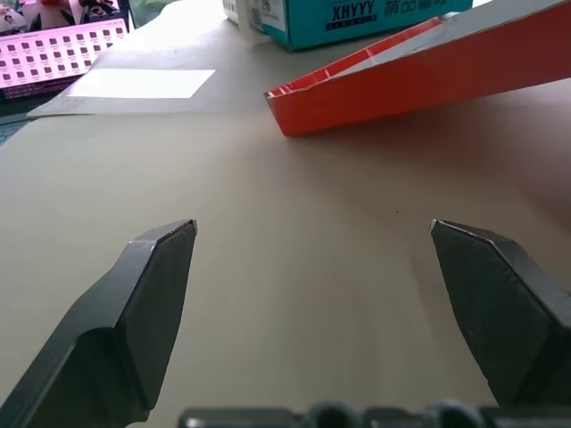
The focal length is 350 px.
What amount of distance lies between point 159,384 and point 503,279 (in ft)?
0.244

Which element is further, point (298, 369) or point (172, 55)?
point (172, 55)

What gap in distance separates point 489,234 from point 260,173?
0.443ft

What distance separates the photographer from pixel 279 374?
0.352ft

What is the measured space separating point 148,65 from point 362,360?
403 mm

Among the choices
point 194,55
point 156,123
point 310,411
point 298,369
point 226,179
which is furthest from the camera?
point 194,55

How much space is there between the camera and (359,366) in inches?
4.24

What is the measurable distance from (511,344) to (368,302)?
59 mm

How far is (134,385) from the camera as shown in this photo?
65 mm

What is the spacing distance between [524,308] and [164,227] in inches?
3.20

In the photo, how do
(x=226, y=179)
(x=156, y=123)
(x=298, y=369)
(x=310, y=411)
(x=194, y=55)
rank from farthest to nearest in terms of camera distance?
(x=194, y=55) → (x=156, y=123) → (x=226, y=179) → (x=298, y=369) → (x=310, y=411)

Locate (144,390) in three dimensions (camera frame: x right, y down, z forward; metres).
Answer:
(-0.027, 0.034, 0.067)

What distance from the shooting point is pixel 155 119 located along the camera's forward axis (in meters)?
0.270

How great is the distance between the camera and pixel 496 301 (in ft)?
0.240

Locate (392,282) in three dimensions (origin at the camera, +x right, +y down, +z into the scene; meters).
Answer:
(0.039, 0.025, 0.131)

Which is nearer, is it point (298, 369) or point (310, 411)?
point (310, 411)

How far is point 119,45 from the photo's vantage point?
488mm

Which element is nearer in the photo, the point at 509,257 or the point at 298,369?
the point at 509,257

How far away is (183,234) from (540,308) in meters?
0.078

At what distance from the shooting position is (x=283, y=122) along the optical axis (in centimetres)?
21.5

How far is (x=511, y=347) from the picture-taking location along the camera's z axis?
0.068 meters

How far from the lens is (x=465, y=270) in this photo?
0.280 feet

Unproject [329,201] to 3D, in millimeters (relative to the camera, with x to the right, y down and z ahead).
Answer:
(21, -6, 174)
